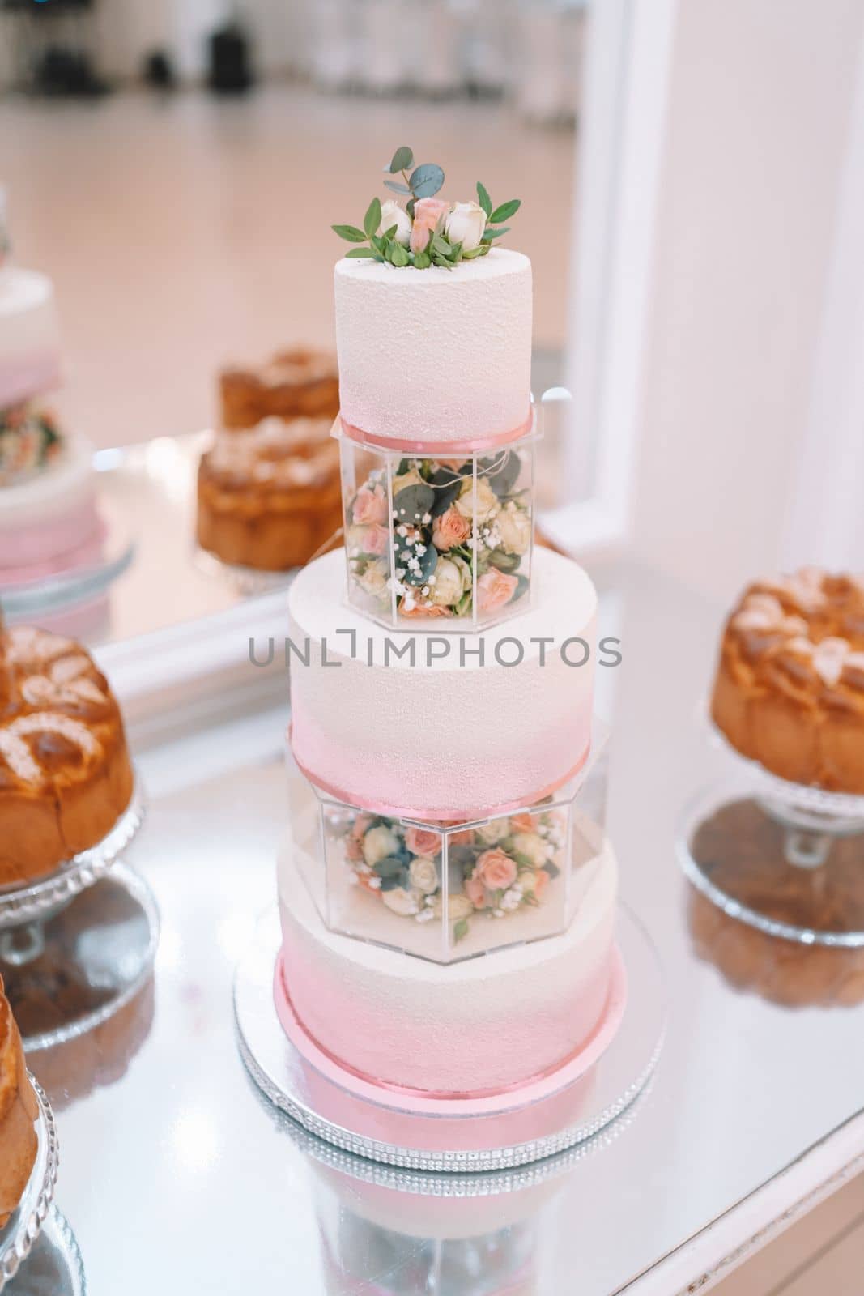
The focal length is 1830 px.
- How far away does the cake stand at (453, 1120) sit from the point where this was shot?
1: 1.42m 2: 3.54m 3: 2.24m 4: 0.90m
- 1
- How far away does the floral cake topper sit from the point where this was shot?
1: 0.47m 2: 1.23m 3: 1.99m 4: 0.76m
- 2
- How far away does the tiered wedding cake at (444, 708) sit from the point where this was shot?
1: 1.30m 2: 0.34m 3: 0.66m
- 1
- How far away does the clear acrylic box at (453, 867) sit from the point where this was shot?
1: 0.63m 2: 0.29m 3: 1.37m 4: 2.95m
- 3
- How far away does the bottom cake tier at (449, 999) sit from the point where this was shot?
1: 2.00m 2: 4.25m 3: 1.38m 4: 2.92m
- 3
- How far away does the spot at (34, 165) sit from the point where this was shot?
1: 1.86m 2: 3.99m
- 1
